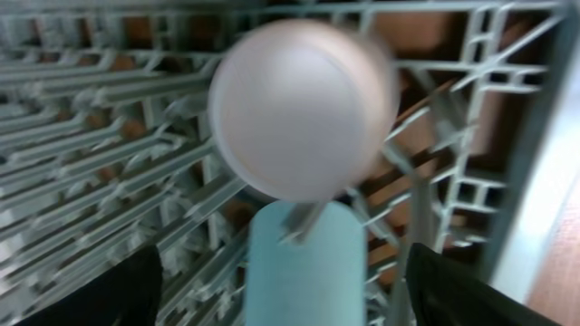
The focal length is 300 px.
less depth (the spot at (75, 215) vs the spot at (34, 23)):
spot at (34, 23)
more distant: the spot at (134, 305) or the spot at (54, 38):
spot at (54, 38)
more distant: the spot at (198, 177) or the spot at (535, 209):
spot at (198, 177)
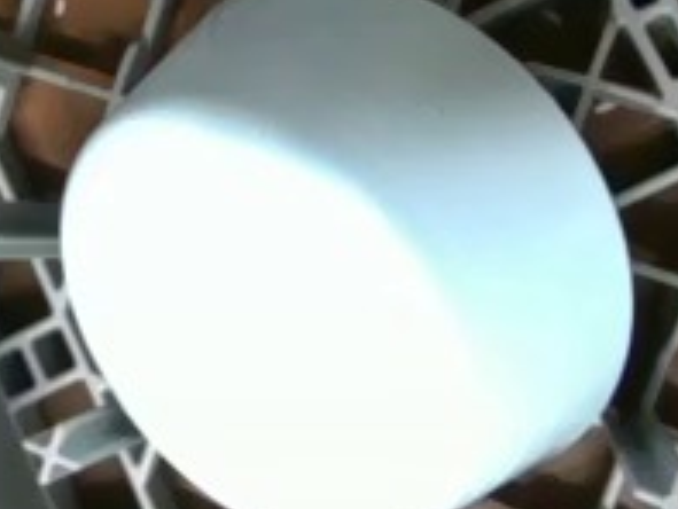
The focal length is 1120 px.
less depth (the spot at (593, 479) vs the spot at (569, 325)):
spot at (569, 325)
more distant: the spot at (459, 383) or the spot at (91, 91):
spot at (91, 91)
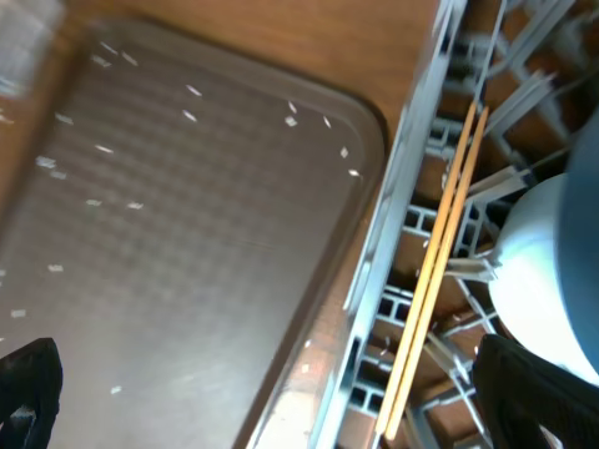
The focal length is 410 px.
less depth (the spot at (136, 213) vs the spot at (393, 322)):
spot at (393, 322)
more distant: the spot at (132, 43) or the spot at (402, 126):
spot at (132, 43)
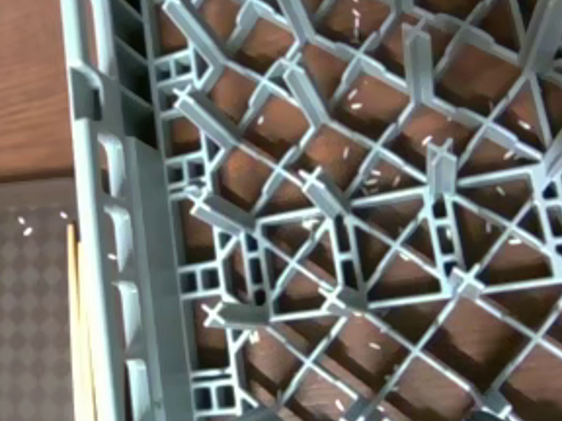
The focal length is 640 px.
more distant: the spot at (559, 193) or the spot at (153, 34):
spot at (153, 34)
